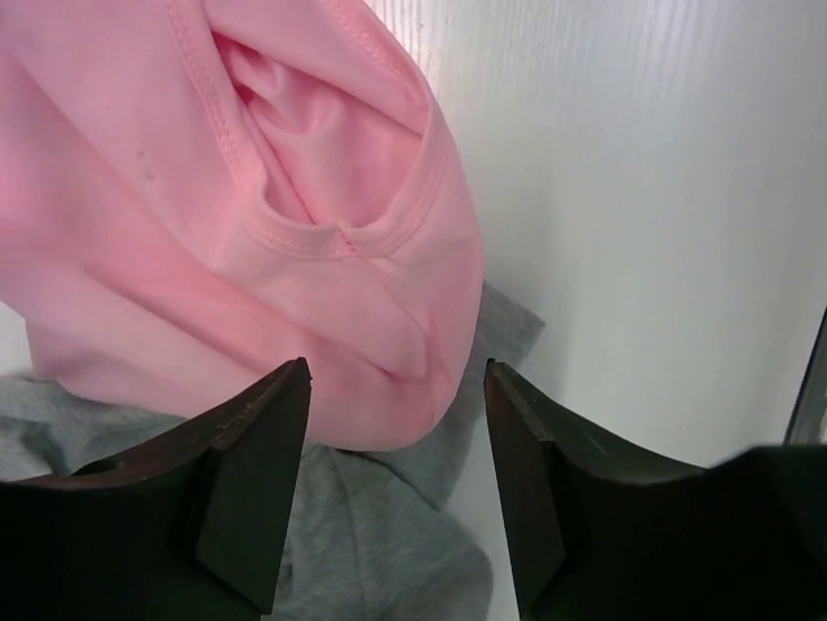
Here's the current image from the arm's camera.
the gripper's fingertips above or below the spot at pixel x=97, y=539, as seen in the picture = above
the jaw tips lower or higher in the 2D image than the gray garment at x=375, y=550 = higher
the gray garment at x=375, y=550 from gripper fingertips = 6.8 inches
